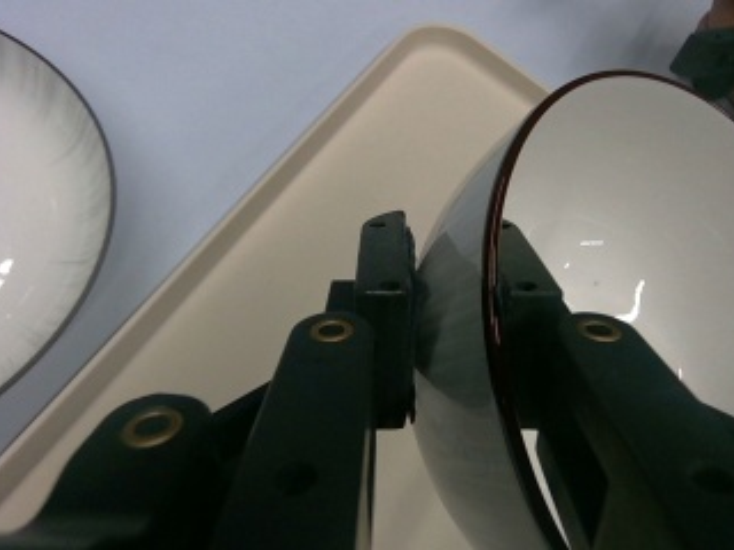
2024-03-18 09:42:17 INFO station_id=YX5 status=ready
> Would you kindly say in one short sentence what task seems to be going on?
A gripper is holding a dish by its rim over a tray.
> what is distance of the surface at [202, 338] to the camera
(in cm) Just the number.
21.4
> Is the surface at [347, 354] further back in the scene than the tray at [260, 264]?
nope
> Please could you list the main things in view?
Gripper, two dishes, tray, pale surface
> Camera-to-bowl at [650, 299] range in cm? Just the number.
14.5
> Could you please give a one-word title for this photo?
Grasping
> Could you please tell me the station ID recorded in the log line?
YX5
